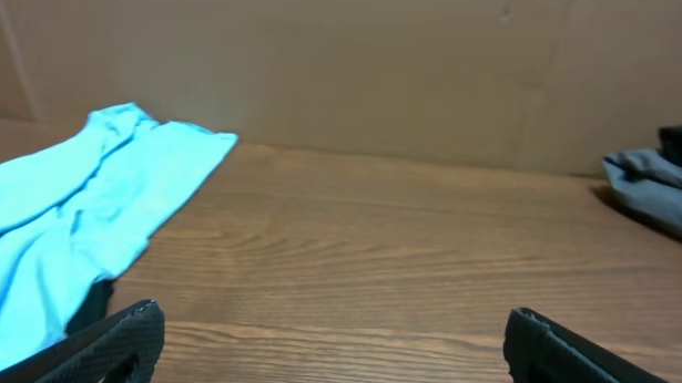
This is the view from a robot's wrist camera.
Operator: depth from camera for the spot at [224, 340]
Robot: 0.277 metres.
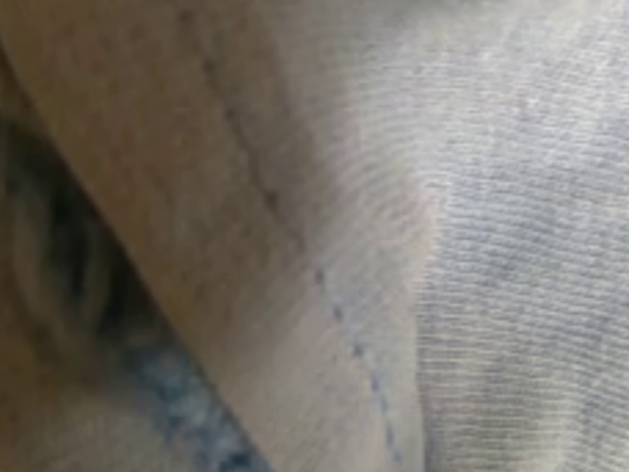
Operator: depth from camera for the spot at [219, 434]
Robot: 0.081 metres.
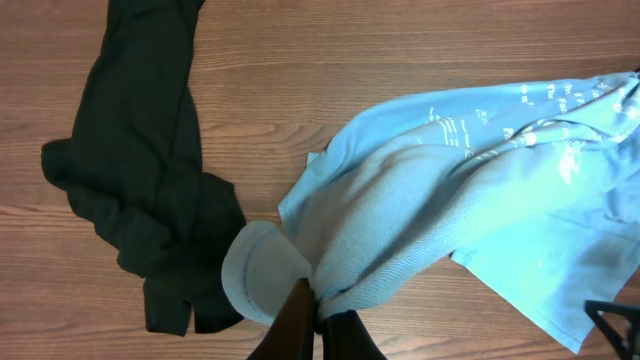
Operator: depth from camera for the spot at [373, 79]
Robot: 0.460 metres.
